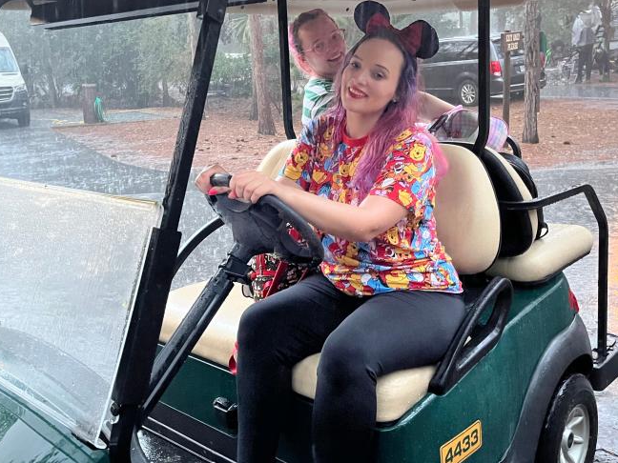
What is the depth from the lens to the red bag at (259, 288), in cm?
218.4
